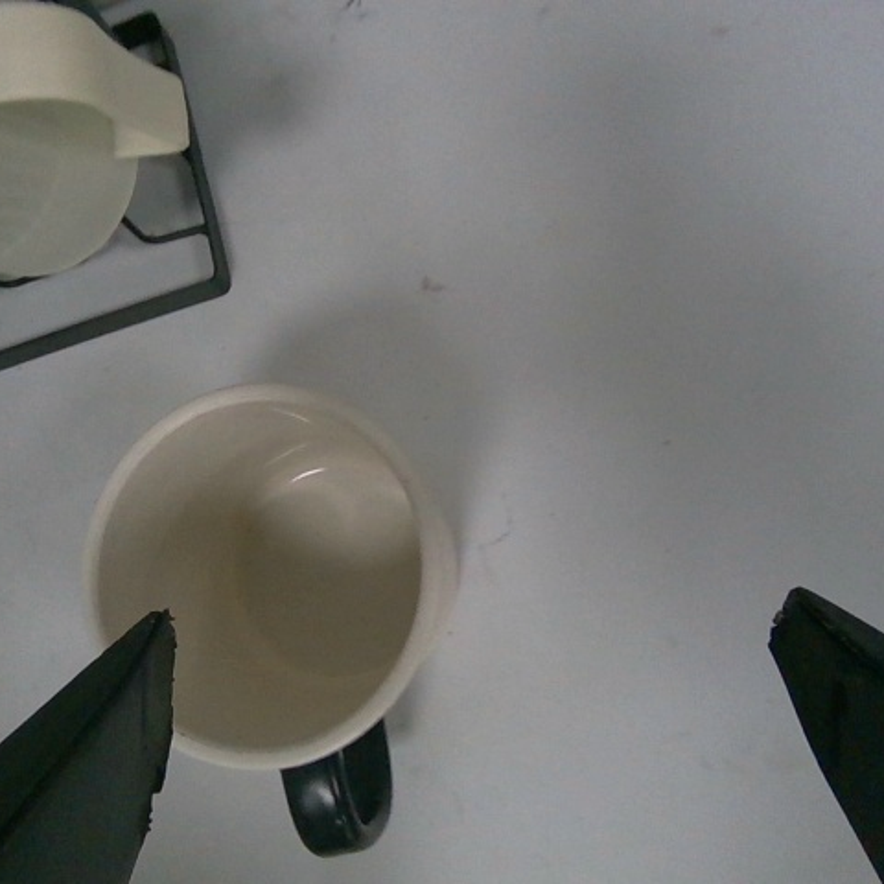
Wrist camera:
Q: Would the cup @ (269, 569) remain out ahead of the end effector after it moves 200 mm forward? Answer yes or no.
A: no
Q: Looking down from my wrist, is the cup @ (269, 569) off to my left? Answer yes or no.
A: yes
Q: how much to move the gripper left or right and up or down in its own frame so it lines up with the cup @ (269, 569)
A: left 50 mm; down 101 mm
